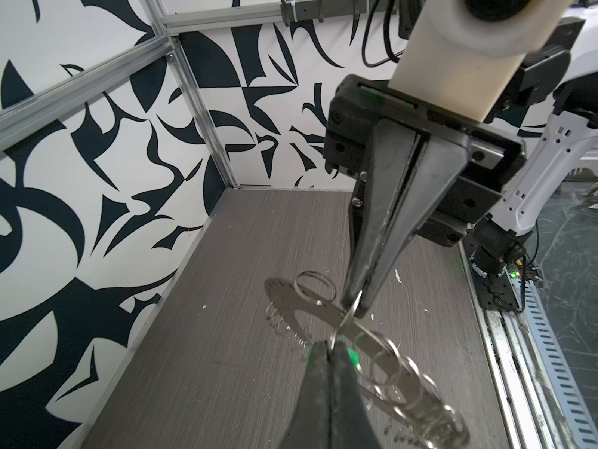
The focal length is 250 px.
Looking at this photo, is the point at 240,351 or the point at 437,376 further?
the point at 240,351

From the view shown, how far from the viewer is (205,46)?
652mm

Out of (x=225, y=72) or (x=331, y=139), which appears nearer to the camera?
(x=331, y=139)

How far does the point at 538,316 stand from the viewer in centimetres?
45.1

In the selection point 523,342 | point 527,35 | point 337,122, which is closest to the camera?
point 527,35

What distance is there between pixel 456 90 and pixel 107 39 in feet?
2.225

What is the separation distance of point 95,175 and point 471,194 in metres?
0.635

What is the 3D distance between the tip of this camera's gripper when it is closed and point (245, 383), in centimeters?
47.5

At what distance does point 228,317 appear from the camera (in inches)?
23.30

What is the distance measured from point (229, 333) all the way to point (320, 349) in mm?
533

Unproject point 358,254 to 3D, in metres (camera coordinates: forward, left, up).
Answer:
(0.099, -0.025, -0.011)

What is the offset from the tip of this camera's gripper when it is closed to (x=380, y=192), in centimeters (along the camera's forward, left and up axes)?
(0.8, -2.5, 6.0)

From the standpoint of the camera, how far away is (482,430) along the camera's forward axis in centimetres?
37.6

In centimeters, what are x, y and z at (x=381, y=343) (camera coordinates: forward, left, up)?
(10.2, -3.5, -4.6)

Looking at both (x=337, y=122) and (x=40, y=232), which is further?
(x=40, y=232)

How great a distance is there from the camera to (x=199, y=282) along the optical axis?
0.669 meters

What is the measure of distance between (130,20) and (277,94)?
1.106ft

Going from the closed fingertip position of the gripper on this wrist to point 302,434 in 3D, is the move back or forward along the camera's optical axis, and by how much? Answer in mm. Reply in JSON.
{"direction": "back", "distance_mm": 37}

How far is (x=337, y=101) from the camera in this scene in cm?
12.3

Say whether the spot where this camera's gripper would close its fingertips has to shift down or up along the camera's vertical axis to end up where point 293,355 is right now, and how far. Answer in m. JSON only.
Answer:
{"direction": "down", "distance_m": 0.194}

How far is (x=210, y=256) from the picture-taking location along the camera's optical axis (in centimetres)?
71.9

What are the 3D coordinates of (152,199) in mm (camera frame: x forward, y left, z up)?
(654, 353, 58)

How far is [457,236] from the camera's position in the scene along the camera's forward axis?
5.70 inches

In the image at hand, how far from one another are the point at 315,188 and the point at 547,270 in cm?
66.3

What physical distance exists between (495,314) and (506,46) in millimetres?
570

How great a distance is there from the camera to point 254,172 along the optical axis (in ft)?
2.976

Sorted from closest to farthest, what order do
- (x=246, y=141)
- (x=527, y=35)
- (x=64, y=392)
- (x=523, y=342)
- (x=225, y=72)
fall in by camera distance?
(x=527, y=35)
(x=523, y=342)
(x=64, y=392)
(x=225, y=72)
(x=246, y=141)
